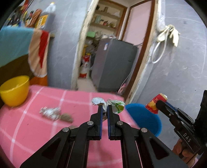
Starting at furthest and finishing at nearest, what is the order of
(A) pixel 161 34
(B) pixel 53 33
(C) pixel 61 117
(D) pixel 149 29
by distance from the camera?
(D) pixel 149 29 > (A) pixel 161 34 > (B) pixel 53 33 > (C) pixel 61 117

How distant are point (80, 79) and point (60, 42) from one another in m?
1.072

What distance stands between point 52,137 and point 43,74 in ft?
1.382

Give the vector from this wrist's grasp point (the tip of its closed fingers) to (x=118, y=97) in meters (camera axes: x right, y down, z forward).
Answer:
(0.067, 0.013, 0.231)

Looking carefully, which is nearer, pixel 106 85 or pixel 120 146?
pixel 120 146

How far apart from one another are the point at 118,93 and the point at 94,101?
3.994ft

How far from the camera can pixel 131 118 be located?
0.251 meters

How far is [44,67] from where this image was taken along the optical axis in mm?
384

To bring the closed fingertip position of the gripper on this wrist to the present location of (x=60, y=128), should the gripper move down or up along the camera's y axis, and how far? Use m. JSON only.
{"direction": "down", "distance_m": 0.072}

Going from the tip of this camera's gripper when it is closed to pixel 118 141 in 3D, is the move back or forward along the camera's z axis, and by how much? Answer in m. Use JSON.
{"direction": "forward", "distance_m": 0.037}

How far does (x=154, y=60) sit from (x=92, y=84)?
3.646ft

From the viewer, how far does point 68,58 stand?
0.567 metres

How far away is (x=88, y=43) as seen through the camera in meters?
1.398

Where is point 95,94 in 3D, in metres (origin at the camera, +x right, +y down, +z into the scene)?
(-0.039, 0.033, 0.340)

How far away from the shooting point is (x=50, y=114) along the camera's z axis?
0.165 meters

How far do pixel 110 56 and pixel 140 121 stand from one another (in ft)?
2.831

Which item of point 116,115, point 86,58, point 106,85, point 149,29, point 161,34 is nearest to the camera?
point 116,115

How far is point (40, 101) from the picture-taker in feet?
0.656

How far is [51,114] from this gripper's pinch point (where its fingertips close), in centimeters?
14.8

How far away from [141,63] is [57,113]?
0.927 meters

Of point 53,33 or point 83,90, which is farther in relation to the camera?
point 83,90

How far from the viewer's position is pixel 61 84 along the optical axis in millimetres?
656

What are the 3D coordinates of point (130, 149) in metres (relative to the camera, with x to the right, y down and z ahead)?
(0.021, 0.048, 0.045)

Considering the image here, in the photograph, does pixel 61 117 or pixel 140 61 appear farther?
pixel 140 61

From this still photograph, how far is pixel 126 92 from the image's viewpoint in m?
1.082

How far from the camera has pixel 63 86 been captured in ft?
2.200

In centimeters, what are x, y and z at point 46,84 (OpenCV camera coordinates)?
(-38.8, -1.9, 43.3)
